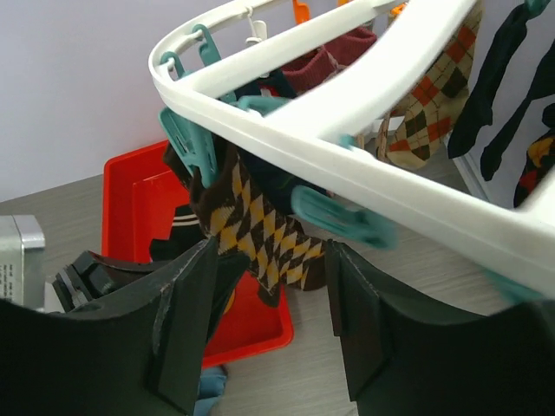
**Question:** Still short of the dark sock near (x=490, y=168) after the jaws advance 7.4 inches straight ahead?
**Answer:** yep

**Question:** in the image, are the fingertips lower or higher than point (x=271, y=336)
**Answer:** higher

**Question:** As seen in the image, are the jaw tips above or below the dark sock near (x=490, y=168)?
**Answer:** below

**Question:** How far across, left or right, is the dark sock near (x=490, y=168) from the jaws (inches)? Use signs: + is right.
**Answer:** 11.7

